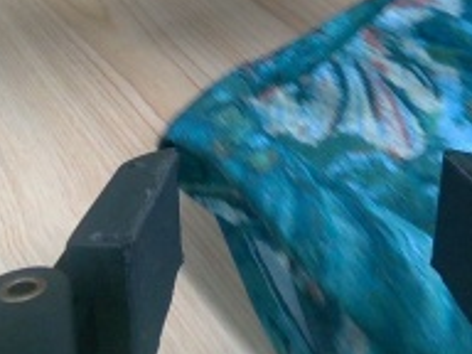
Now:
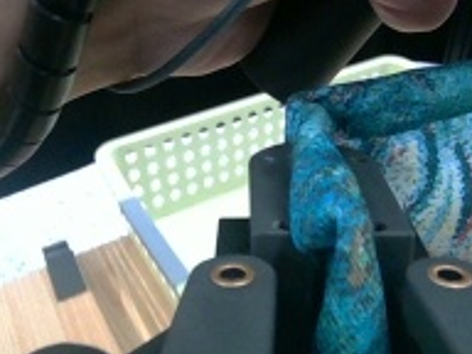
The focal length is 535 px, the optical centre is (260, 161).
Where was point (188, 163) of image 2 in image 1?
out of view
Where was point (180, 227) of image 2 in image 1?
out of view
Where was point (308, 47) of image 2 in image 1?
moved
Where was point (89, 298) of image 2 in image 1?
out of view
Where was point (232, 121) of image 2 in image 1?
out of view
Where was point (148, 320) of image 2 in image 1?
out of view
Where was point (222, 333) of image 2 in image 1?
on the gripper
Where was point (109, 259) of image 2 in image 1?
out of view
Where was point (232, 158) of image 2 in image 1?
out of view
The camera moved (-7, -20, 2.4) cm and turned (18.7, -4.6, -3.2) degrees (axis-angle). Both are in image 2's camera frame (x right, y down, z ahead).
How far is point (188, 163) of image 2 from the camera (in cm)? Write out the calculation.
Match in image 1: out of view, so can't triangulate
Depth by eye ≈ 41.7 cm
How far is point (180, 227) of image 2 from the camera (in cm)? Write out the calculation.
Match in image 1: out of view, so can't triangulate
Depth by eye ≈ 42.2 cm
